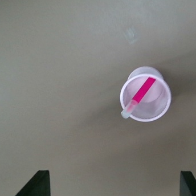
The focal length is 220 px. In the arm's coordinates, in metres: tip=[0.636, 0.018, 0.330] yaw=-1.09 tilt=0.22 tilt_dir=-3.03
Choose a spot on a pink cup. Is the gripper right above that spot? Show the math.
Pink cup: pixel (159, 110)
Where the gripper would land: (136, 79)
Offset right in the picture ≈ 0.045 m
Offset up in the picture ≈ -0.048 m
Picture right, in the arm's axes = (cos(yaw), sin(yaw)) = (cos(-1.09), sin(-1.09)) = (0.462, -0.887)
Picture up, in the arm's axes = (-sin(yaw), cos(yaw)) = (0.887, 0.462)
Move = offset right × picture right + offset up × picture up = 0.045 × (0.462, -0.887) + (-0.048) × (0.887, 0.462) = (-0.022, -0.062) m
New position = tip + move = (0.636, 0.018) + (-0.022, -0.062) = (0.614, -0.044) m
Distance to move = √((-0.022)² + (-0.062)²) = 0.066 m
Lined up (within 0.02 m)? 0.066 ≥ 0.02, so no
